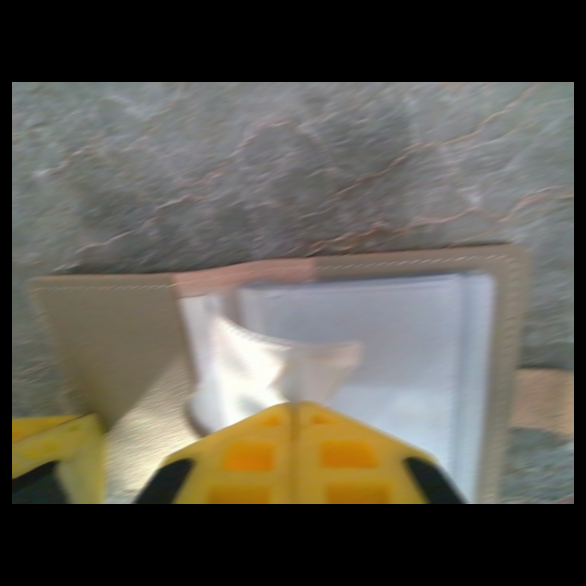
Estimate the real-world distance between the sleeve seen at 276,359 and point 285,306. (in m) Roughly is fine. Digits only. 0.02
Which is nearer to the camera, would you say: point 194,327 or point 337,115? point 337,115
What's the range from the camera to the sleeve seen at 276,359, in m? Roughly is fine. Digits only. 0.11
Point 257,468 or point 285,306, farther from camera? point 285,306
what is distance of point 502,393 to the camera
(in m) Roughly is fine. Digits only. 0.11
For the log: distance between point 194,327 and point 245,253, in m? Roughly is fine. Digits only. 0.03
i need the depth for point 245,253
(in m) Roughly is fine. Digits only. 0.11
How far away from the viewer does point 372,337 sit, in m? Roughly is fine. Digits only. 0.11
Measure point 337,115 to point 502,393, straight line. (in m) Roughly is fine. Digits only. 0.10
